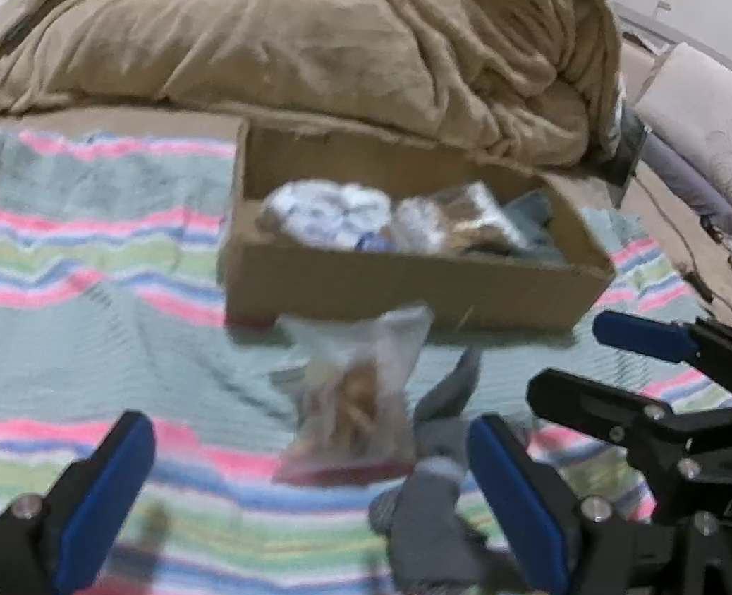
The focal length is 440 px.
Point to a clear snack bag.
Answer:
[356,399]

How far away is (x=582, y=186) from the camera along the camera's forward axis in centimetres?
69.9

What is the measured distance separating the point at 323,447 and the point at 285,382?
0.049 metres

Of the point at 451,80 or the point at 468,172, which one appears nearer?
the point at 468,172

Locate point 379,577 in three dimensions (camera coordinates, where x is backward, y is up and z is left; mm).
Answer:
(-176, -133, -10)

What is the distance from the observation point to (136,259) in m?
0.238

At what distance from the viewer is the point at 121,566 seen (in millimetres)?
109

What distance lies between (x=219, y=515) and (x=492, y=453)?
0.126m

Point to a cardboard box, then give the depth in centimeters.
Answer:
(381, 288), 22.5 centimeters

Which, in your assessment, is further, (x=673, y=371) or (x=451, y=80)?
(x=451, y=80)

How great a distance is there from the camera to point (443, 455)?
0.202 meters

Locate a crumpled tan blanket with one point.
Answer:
(311, 16)

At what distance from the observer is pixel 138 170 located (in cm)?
29.3

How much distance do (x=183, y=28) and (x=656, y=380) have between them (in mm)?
597

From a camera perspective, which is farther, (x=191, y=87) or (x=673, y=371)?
(x=191, y=87)

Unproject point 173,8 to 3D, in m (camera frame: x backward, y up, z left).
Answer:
(-0.383, 0.341, 0.210)

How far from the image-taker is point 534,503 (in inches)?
3.07

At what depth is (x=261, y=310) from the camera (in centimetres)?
22.6

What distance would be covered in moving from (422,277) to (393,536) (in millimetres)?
130

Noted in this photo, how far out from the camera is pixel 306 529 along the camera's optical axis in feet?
0.598
